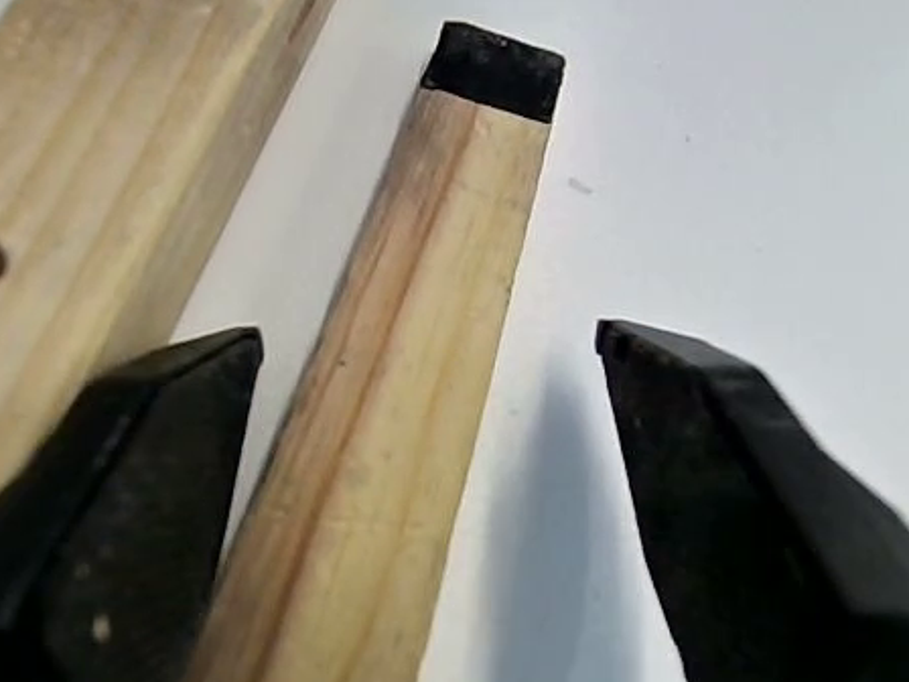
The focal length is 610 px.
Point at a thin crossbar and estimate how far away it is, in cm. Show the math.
Position in the image: (416, 325)
Opposite edges: (308, 360), (479, 419)
Apparent size = sqrt((479 - 308)^2 + (419 - 360)^2) = 181 px
Physical size: about 2.8 cm
Distance = focal length * physical size / apparent size = 610 * 2.8 / 181 = 9.4 cm
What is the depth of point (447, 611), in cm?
9.3
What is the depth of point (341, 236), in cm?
11.6
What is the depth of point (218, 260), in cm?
11.0
